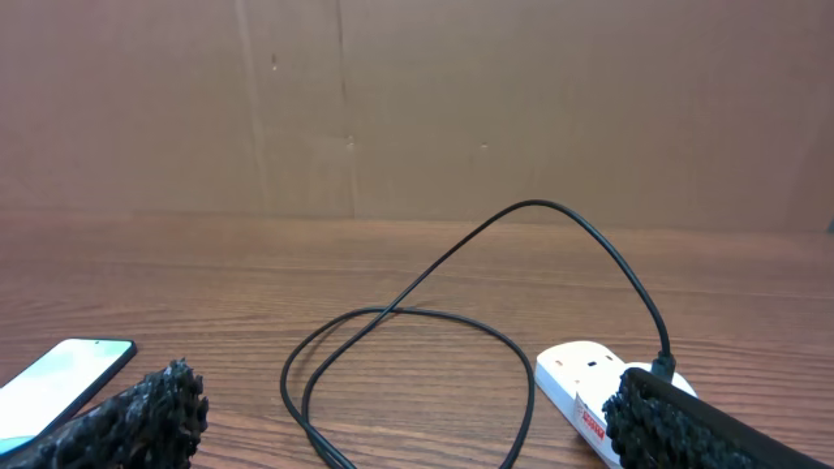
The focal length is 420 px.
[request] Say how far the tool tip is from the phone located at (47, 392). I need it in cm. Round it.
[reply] About 38 cm
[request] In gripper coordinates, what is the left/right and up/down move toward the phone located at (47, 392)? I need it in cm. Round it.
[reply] Left 29 cm / down 18 cm
